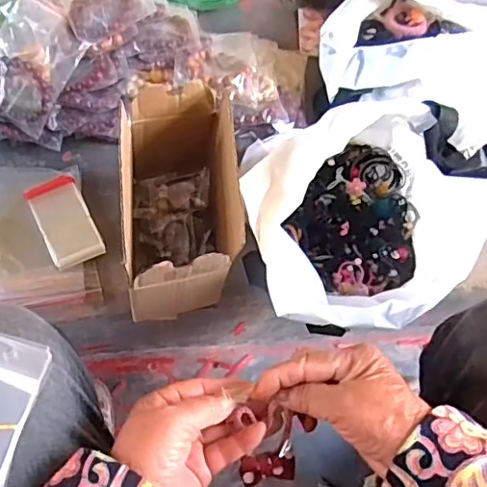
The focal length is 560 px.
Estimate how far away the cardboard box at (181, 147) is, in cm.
63.3
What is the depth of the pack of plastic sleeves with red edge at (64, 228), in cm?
70.8
